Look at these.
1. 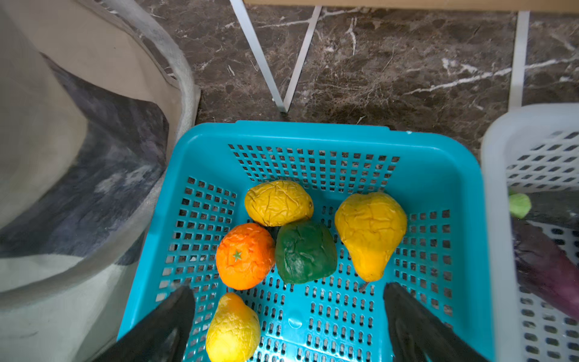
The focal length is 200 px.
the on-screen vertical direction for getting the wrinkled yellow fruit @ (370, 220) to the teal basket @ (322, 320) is down
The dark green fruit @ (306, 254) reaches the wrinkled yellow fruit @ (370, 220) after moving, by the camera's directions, 5.9 centimeters right, 2.9 centimeters up and 0.0 centimeters back.
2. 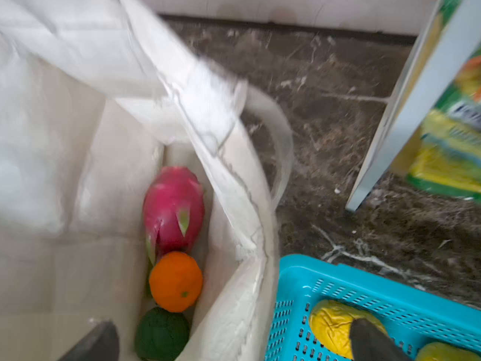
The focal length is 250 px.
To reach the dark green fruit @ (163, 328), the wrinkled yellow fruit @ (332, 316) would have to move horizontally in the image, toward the left.
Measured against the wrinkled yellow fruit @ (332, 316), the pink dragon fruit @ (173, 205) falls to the left in the image.
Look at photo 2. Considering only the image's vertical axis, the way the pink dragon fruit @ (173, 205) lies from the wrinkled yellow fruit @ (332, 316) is up.
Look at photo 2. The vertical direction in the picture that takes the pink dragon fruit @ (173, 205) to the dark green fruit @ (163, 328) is down.
